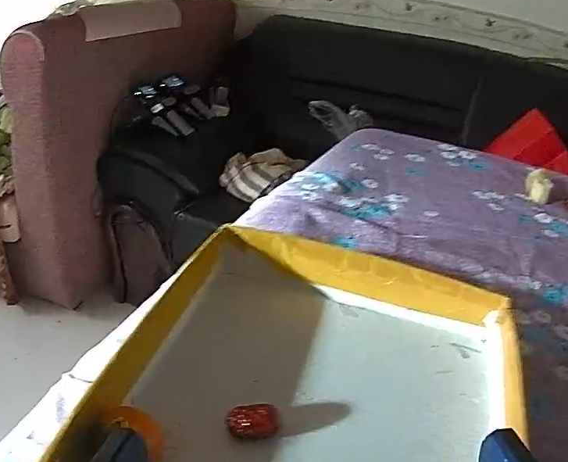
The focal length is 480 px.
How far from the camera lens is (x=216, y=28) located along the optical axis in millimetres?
1713

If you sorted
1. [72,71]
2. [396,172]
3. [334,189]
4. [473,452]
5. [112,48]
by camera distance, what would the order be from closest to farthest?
[473,452]
[334,189]
[396,172]
[72,71]
[112,48]

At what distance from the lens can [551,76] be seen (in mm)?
1345

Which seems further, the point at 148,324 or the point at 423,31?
the point at 423,31

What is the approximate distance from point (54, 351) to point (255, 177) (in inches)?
31.70

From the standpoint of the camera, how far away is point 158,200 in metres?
1.308

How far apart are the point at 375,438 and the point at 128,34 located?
1346mm

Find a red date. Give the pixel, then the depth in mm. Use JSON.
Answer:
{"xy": [252, 420], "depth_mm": 249}

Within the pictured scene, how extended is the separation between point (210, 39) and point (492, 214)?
1440 millimetres

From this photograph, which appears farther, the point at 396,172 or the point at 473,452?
the point at 396,172

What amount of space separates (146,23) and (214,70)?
43.1 cm

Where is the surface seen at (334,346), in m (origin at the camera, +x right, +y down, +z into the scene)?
(0.035, 0.080, 0.326)

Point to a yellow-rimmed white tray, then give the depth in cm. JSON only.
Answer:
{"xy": [381, 277], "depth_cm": 35.6}

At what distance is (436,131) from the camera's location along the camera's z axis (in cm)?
146.6

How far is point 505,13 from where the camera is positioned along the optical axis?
4.848ft

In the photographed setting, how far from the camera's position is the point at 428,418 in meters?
0.275

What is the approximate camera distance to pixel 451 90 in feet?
4.753

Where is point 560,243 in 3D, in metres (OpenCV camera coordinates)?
(0.323, 0.005, 0.498)

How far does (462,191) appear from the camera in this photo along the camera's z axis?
0.594m
